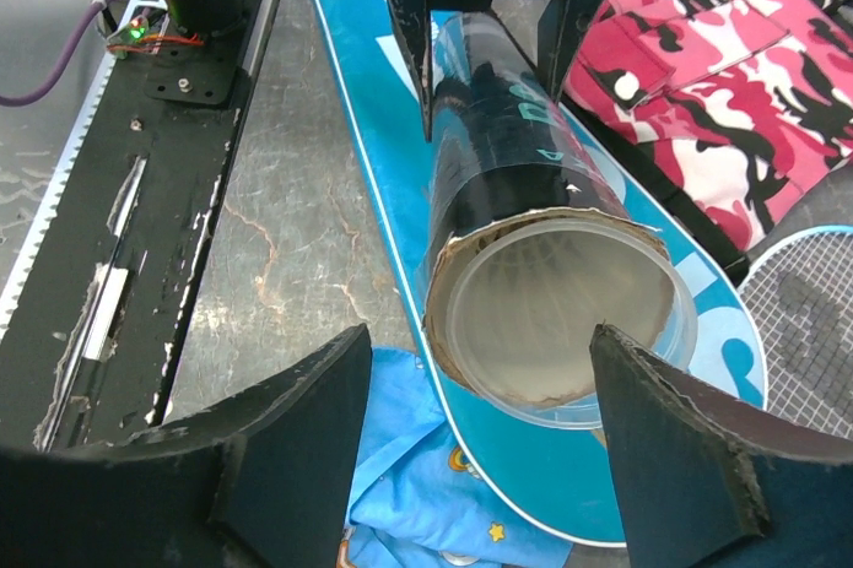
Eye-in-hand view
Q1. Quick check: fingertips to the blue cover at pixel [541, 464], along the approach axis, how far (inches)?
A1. 1.9 in.

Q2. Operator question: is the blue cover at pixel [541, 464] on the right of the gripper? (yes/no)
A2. Yes.

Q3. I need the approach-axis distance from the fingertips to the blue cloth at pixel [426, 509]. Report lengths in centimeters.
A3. 1.5 cm.

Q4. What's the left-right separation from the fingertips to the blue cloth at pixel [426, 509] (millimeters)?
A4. Left: 37 mm.

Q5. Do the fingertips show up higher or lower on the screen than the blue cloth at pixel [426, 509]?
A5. Higher.

